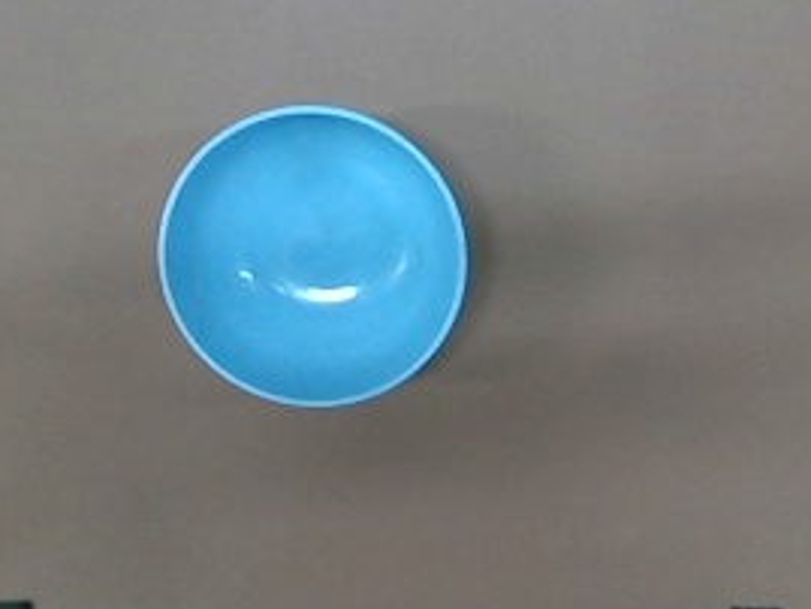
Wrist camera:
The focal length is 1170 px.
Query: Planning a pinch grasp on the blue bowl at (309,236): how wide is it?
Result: 13.5 centimeters
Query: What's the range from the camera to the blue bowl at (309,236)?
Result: 55.0 centimeters
